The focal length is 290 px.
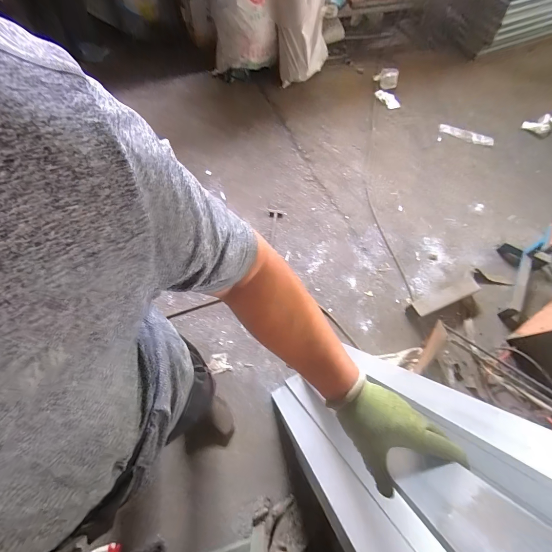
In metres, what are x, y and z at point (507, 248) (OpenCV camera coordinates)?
(1.236, -0.147, 1.559)

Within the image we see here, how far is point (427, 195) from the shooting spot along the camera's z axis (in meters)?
1.73

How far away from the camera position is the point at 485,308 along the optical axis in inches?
56.05

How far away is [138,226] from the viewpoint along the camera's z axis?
21.9cm

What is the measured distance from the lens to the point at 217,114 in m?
2.06

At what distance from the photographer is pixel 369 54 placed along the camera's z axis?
2.11m

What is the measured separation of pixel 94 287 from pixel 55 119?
0.11 meters

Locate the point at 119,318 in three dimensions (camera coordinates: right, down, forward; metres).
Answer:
(-0.130, 0.035, 0.241)

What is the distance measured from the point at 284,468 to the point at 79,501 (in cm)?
103.9

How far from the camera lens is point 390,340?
136.6cm

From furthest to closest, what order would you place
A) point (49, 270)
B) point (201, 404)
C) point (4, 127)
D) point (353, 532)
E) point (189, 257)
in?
point (201, 404), point (353, 532), point (189, 257), point (49, 270), point (4, 127)

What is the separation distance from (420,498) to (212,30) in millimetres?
2927

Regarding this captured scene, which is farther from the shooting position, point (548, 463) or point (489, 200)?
point (489, 200)

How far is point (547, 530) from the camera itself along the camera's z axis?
248mm

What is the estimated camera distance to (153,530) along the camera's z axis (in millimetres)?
1054

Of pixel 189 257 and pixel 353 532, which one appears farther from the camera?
pixel 353 532

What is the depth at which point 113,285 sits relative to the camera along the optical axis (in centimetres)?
22.7

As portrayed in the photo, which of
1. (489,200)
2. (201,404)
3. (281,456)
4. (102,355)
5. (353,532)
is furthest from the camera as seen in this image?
(489,200)

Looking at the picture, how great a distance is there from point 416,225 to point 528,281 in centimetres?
60.3

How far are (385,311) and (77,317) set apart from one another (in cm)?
140.5

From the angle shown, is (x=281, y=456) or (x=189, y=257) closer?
(x=189, y=257)

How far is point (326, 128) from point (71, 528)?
2081mm

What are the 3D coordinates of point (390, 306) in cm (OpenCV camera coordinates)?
(56.5, 15.1, 144.3)
